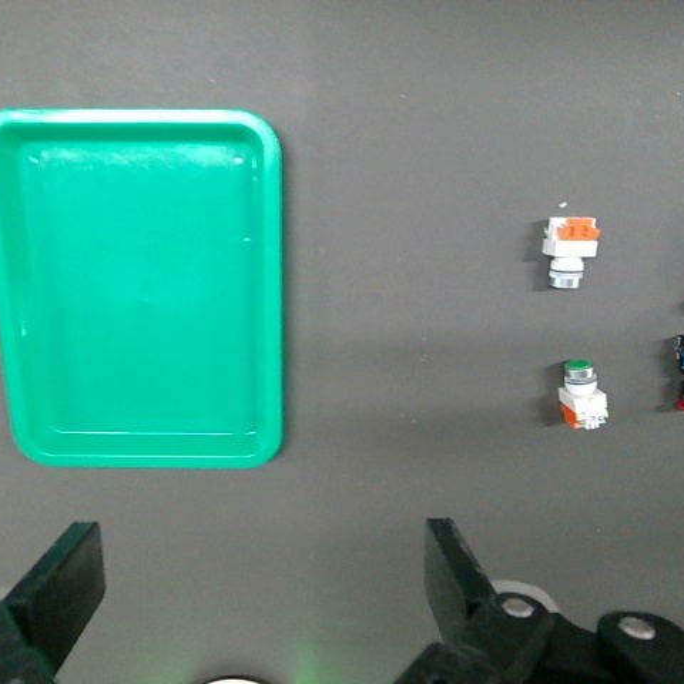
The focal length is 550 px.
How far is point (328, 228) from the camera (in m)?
0.51
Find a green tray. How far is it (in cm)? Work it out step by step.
Location: (133, 284)
Opposite edges: (128, 110), (128, 466)
Apparent size = 466 - 110 = 356 px
True size: about 33.2 cm
Distance from the camera = focal length * true size / apparent size = 550 * 33.2 / 356 = 51.3 cm
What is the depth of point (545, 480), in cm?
58.2
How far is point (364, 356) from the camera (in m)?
0.55
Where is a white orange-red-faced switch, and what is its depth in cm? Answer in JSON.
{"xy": [572, 248], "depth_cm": 49.1}
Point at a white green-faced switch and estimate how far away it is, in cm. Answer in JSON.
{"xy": [582, 396], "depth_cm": 52.3}
